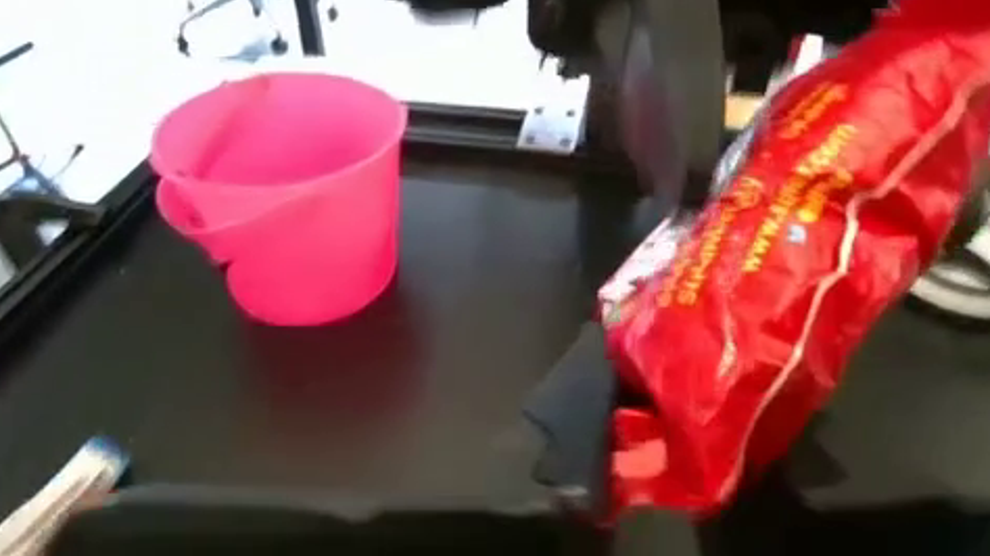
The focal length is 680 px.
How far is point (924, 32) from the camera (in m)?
0.08
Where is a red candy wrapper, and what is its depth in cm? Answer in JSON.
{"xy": [807, 245], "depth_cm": 7.3}
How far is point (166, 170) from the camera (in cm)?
36.2
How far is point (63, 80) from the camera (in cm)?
242.0
